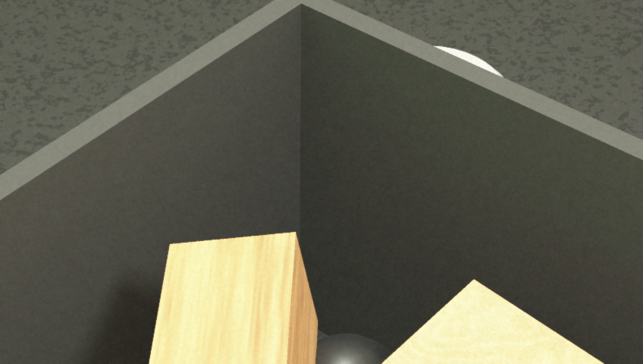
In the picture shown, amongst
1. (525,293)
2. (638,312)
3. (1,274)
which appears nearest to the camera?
(1,274)

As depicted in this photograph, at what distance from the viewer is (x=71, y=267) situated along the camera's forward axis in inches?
16.27

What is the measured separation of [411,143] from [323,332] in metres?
0.134

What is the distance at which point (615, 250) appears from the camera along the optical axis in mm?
418

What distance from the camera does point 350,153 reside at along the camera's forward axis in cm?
48.1

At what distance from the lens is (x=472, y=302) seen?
0.376m

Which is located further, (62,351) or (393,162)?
(393,162)

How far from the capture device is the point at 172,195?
44.2cm

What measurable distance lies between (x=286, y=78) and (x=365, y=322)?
0.122 m

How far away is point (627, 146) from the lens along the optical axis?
39.5 centimetres

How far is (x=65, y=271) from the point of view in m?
0.412

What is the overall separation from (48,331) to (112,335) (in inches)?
1.42

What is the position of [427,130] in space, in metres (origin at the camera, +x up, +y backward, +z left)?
(0.019, -0.446, -0.038)

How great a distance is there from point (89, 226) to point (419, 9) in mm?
396

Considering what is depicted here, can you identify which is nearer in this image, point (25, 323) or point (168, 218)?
point (25, 323)

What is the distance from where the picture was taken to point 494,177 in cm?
43.7

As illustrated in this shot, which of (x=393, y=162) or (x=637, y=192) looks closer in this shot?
(x=637, y=192)

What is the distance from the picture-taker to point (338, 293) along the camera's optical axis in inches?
21.02

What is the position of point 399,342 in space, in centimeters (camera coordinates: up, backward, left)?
(-6.7, -52.4, -3.3)

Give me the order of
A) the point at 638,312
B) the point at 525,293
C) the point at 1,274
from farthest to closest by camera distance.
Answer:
1. the point at 525,293
2. the point at 638,312
3. the point at 1,274

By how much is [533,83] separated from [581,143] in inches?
12.17

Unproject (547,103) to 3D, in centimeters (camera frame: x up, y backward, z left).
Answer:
(2.6, -41.2, -7.4)

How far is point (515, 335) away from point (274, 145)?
149mm
